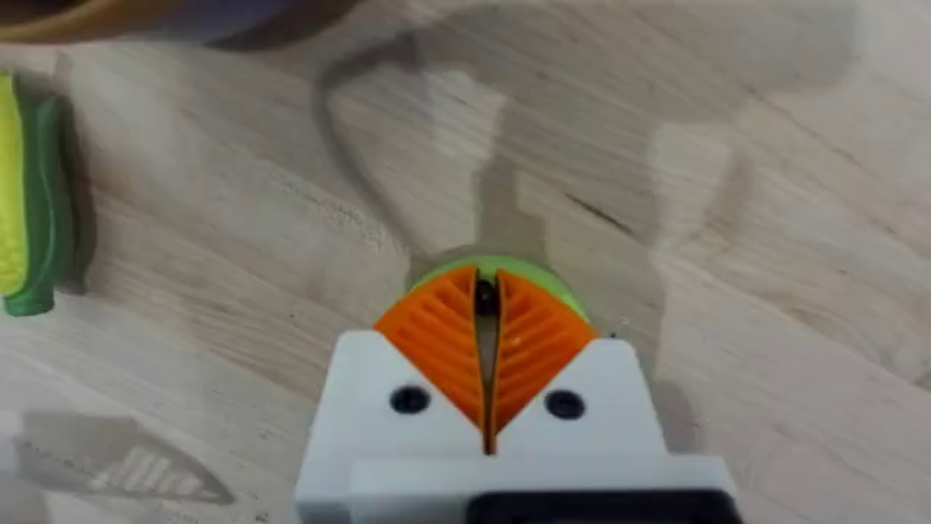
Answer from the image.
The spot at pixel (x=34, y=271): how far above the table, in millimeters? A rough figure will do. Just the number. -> 26
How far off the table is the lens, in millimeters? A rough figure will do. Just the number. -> 211
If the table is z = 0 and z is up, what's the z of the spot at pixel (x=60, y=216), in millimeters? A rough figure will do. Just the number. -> 15
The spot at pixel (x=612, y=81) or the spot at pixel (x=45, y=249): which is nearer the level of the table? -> spot at pixel (x=612, y=81)
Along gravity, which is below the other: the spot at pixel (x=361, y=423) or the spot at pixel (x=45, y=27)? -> spot at pixel (x=45, y=27)
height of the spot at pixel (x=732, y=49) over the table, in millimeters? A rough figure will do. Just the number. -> 0
